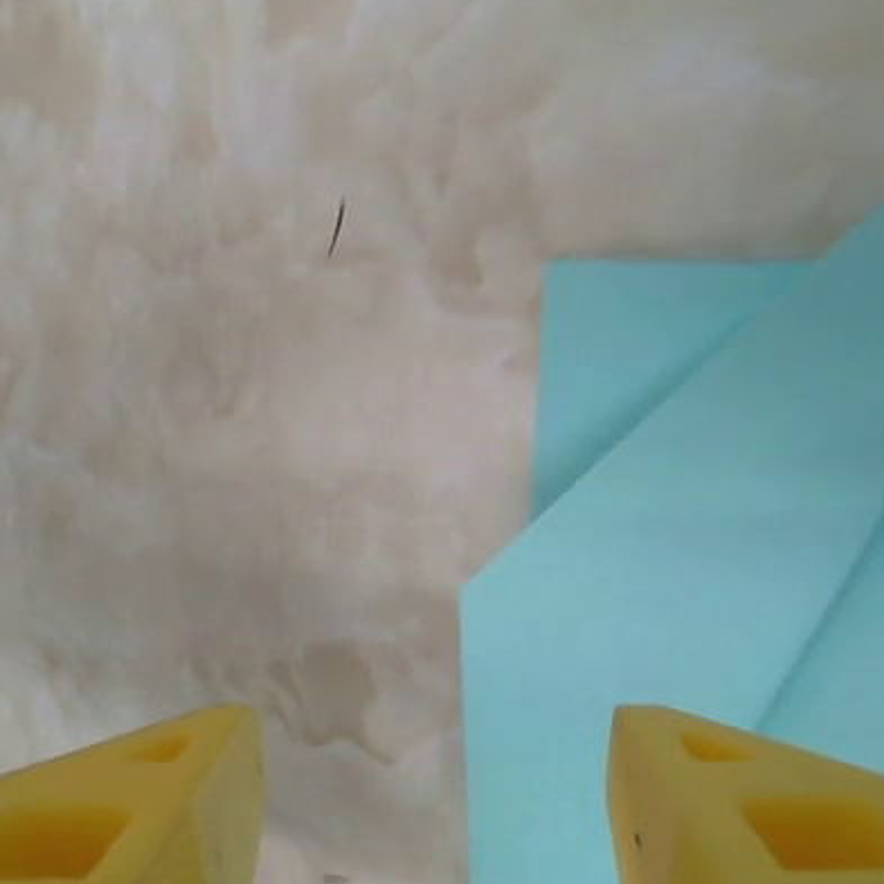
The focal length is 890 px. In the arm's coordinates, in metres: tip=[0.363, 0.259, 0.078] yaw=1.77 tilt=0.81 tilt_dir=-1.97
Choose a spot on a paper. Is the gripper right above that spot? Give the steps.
Paper: at (680, 576)
Going straight down, the gripper lands at: (718, 613)
Error right in the image ≈ -0.007 m
Error up in the image ≈ 0.006 m
Image right, in the arm's axes = (cos(yaw), sin(yaw)) = (cos(1.77), sin(1.77)) = (-0.198, 0.980)
Image up, in the arm's axes = (-sin(yaw), cos(yaw)) = (-0.980, -0.198)
Move = error right · image right + error up · image up = -0.007 · (-0.198, 0.980) + 0.006 · (-0.980, -0.198) = (-0.004, -0.008) m
Goal = tip + move = (0.363, 0.259) + (-0.004, -0.008) = (0.359, 0.251) m
Length of the move = √((-0.004)² + (-0.008)²) = 0.009 m
Lined up (within 0.02 m)? 0.009 < 0.02, so yes
